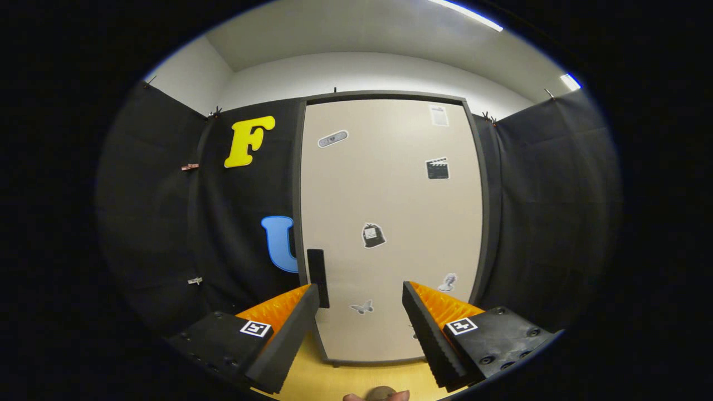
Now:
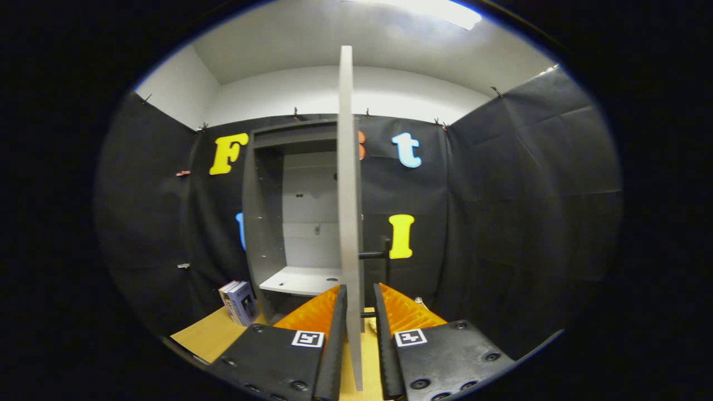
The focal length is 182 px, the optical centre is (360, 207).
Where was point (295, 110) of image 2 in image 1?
[334, 89]
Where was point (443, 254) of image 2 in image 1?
[493, 258]
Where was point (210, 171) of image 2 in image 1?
[225, 164]
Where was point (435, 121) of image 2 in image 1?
[484, 115]
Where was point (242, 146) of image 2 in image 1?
[267, 131]
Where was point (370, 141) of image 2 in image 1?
hidden
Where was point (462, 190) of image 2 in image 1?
[516, 189]
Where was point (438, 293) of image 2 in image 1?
[483, 297]
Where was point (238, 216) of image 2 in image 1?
[267, 220]
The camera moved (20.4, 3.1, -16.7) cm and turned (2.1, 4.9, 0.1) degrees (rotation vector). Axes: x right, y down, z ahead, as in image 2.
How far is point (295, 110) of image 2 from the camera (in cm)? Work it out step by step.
Match in image 1: (334, 89)
Lens distortion: too large to triangulate
Depth ≈ 101.8 cm
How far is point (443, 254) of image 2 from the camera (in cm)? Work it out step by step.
Match in image 1: (493, 258)
Lens distortion: too large to triangulate
Depth ≈ 110.5 cm
